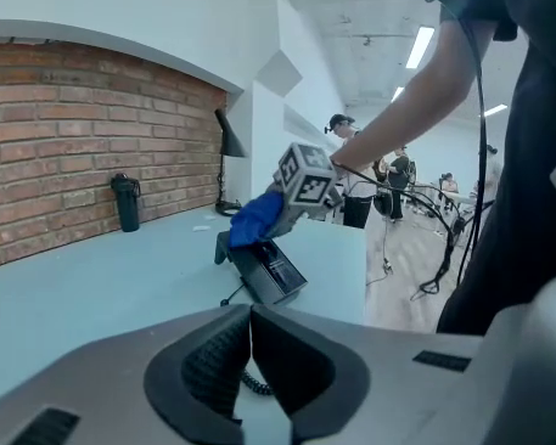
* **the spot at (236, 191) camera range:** 42.0 in
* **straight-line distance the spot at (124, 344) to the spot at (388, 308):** 76.6 in
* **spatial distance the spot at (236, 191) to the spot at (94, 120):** 31.1 in
